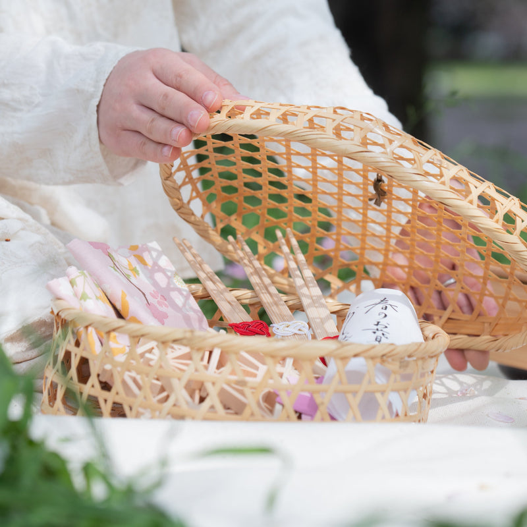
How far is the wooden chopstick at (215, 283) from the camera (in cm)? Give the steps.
Edge pixels: (174, 238), (241, 321)
Physical size ≈ 6.7 cm
Size in pixels = √((241 - 174)² + (321 - 238)²) = 107 px
Focal length ≈ 2000 px
Distance from the camera = focal length × physical size / size in pixels = 2000 × 6.7 / 107 = 125.2 cm
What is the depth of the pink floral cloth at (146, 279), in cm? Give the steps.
Edge pixels: (68, 244), (207, 328)
Physical size ≈ 9.7 cm
Size in pixels = √((207 - 68)² + (328 - 244)²) = 162 px
Distance from the camera = focal length × physical size / size in pixels = 2000 × 9.7 / 162 = 119.8 cm
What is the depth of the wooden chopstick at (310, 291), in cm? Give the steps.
Edge pixels: (286, 229), (331, 337)
Physical size ≈ 7.2 cm
Size in pixels = √((331 - 286)² + (337 - 229)²) = 117 px
Distance from the camera = focal length × physical size / size in pixels = 2000 × 7.2 / 117 = 123.1 cm
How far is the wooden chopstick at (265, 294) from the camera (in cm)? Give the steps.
Edge pixels: (230, 236), (308, 339)
Physical size ≈ 8.1 cm
Size in pixels = √((308 - 230)² + (339 - 236)²) = 129 px
Distance from the camera = focal length × physical size / size in pixels = 2000 × 8.1 / 129 = 125.6 cm
